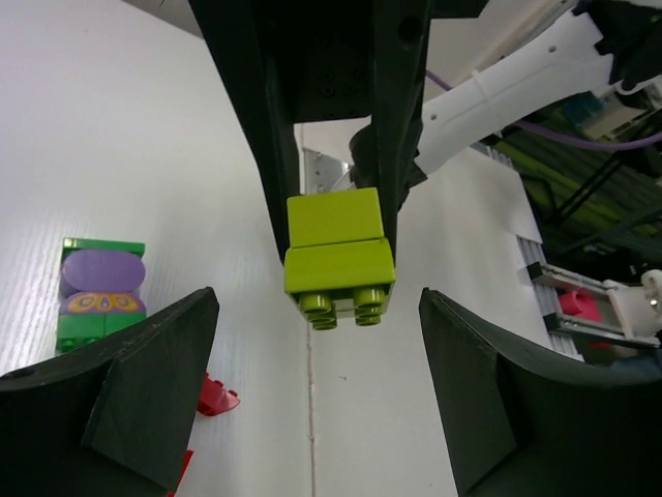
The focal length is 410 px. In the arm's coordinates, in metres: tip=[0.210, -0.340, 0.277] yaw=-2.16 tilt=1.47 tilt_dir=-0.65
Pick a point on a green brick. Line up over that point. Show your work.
Green brick: pixel (79, 330)
Going straight down, the gripper lands at: (316, 299)
Offset right in the image ~ -0.084 m
Offset up in the image ~ 0.055 m (measured in the arm's xy plane; from this camera angle, the point appears below the landing spot)
Image right, in the arm's axes = (cos(yaw), sin(yaw)) = (cos(-2.16), sin(-2.16)) = (-0.556, -0.831)
Image up, in the arm's axes = (-sin(yaw), cos(yaw)) = (0.831, -0.556)
Move = offset right * image right + offset up * image up = -0.084 * (-0.556, -0.831) + 0.055 * (0.831, -0.556) = (0.092, 0.039) m
Target = tip + move = (0.210, -0.340) + (0.092, 0.039) = (0.302, -0.301) m
Length of the move = sqrt(0.092**2 + 0.039**2) = 0.100 m
Lined up to begin with (within 0.02 m)? 0.100 >= 0.02, so no
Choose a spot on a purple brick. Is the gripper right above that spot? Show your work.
Purple brick: pixel (104, 271)
Going straight down, the gripper lands at: (316, 299)
Offset right in the image ~ -0.080 m
Offset up in the image ~ 0.108 m
Image right, in the arm's axes = (cos(yaw), sin(yaw)) = (cos(-2.16), sin(-2.16)) = (-0.556, -0.831)
Image up, in the arm's axes = (-sin(yaw), cos(yaw)) = (0.831, -0.556)
Move = offset right * image right + offset up * image up = -0.080 * (-0.556, -0.831) + 0.108 * (0.831, -0.556) = (0.134, 0.006) m
Target = tip + move = (0.210, -0.340) + (0.134, 0.006) = (0.344, -0.334) m
Length of the move = sqrt(0.134**2 + 0.006**2) = 0.134 m
Lined up (within 0.02 m)? 0.134 >= 0.02, so no
